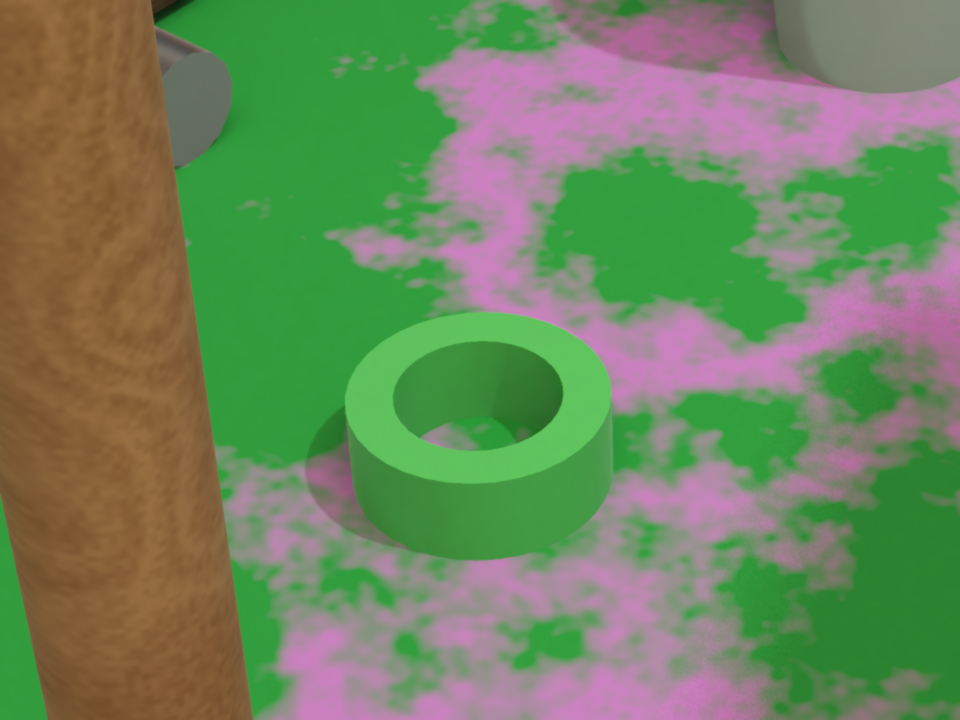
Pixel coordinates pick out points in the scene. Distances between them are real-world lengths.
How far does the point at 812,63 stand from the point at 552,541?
6.44 inches

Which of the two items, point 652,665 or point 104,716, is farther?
point 652,665

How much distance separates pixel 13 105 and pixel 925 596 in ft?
0.983

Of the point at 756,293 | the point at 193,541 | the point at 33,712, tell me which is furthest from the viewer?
the point at 756,293

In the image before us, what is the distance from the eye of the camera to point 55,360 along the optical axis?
246 millimetres

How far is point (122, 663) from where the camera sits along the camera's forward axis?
0.270 m

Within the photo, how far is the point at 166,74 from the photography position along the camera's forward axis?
0.596 metres

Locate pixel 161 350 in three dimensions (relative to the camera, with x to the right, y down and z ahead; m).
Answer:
(-0.029, -0.001, 0.250)

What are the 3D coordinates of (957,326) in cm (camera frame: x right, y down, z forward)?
(9.6, -0.7, 55.6)

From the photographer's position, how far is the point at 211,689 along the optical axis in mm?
278

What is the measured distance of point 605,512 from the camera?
0.518 m

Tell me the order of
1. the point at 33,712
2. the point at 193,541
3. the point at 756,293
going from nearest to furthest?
the point at 193,541 < the point at 33,712 < the point at 756,293

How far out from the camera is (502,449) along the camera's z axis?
504 millimetres

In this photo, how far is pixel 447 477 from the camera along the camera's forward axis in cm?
49.9

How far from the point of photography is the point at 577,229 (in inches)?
23.11

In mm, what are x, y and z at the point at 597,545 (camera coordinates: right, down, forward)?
(22, 34, 511)

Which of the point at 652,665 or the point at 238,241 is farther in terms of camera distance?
the point at 238,241

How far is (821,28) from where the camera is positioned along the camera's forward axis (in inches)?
24.22

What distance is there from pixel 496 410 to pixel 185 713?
266mm

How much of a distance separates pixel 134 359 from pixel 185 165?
0.368 meters

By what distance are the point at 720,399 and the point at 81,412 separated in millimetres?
303

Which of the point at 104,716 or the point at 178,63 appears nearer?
the point at 104,716
